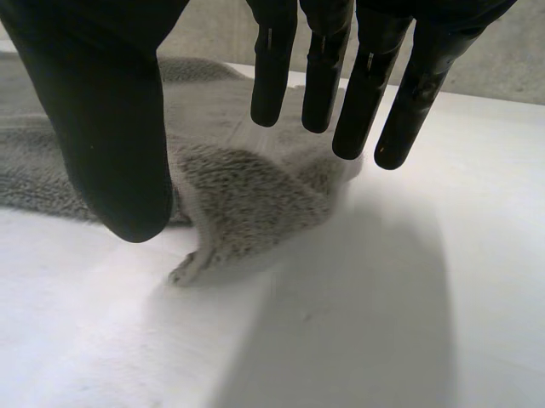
Q: What depth does the camera see the spot at pixel [479, 84] at?
A: Roughly 53.6 centimetres.
Q: How far back from the lens is the spot at pixel [491, 89]?
A: Roughly 53.4 centimetres.
Q: What's the depth to the spot at pixel [510, 103]?
A: Roughly 50.8 centimetres.
Q: The spot at pixel [350, 185] or the spot at pixel [401, 53]: which one is nearer the camera?
A: The spot at pixel [350, 185].
Q: How far is the spot at pixel [510, 103] from the spot at pixel [515, 46]?
A: Roughly 8.4 centimetres.
Q: How far away from the viewer does the spot at pixel [515, 46] sit?
A: Roughly 50.0 centimetres.
